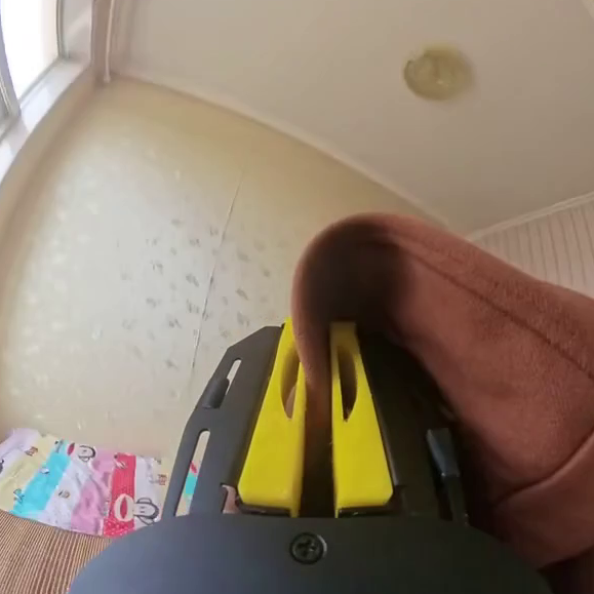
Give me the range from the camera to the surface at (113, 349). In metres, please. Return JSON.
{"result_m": 1.399}
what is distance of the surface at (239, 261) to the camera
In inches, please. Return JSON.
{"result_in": 73.6}
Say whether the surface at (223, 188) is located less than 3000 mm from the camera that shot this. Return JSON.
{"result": true}
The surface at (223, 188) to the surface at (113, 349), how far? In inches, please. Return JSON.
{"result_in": 48.8}
